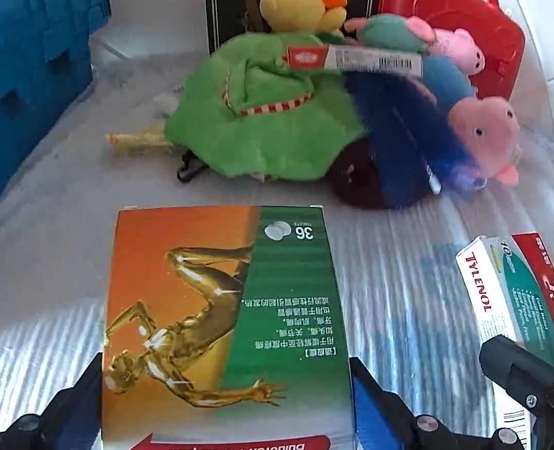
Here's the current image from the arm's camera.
Calculate the distance from the spot at (371, 216) to the spot at (453, 307).
1) 0.168m
2) 0.111m
3) 0.074m
=> 2)
Calculate the distance from the spot at (439, 352) to the spot at (281, 361).
1) 0.079m
2) 0.171m
3) 0.374m
4) 0.036m
=> 2)
Calculate the distance from the spot at (215, 199) to the spot at (76, 81).
1) 0.365m
2) 0.254m
=> 1)
Which has the lower depth value, the spot at (371, 216) or the spot at (453, 307)?
1) the spot at (453, 307)
2) the spot at (371, 216)
=> 1)
Could you estimate how far the spot at (76, 81) is from the camera?
1) 0.242m
2) 0.404m
=> 2)
How far from the camera would you say the spot at (281, 361) is?
1) 0.044m
2) 0.093m
=> 2)
Please tell me the depth of the spot at (439, 352) as seen from the camera.
1) 0.202m
2) 0.097m
3) 0.047m
4) 0.419m
=> 1)
Estimate the camera's range to the spot at (215, 199).
1) 0.282m
2) 0.518m
3) 0.154m
=> 1)
